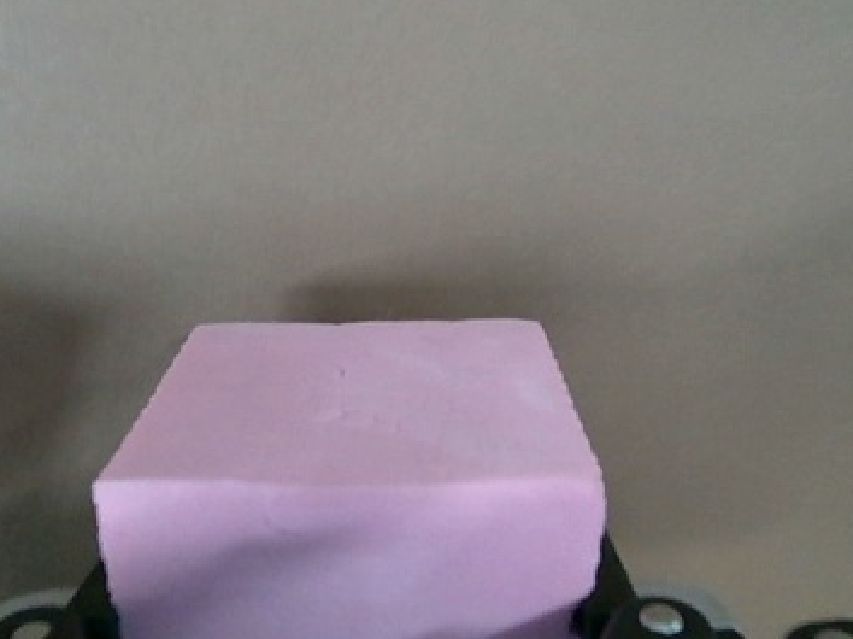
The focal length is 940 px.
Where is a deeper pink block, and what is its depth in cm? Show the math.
Location: (348, 514)
Opposite edges: (99, 538), (598, 538)
Apparent size = 598 - 99 = 499 px
Physical size ≈ 6.2 cm
Depth = focal length * physical size / apparent size = 940 * 6.2 / 499 = 11.7 cm
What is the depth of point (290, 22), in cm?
18.2
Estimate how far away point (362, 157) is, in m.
0.187
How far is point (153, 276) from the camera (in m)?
0.191
